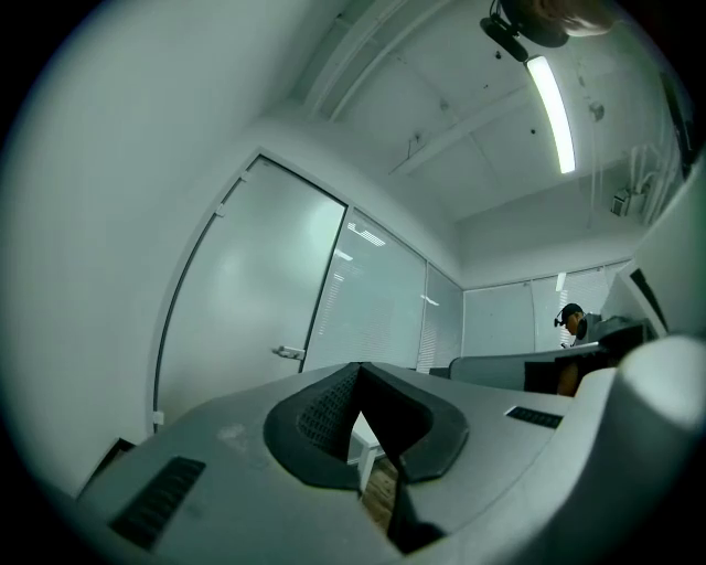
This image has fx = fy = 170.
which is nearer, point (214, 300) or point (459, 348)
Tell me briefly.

Point (214, 300), by the look of it.

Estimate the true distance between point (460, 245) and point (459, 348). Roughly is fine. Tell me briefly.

roughly 1.9m

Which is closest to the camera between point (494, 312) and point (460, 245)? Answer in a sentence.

Point (494, 312) sits closer.

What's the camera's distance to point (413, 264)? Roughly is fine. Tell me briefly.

Depth: 1.9m.

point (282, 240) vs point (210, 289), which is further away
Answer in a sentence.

The more distant is point (282, 240).

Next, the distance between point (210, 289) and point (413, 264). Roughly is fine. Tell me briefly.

Somewhere around 1.9m.

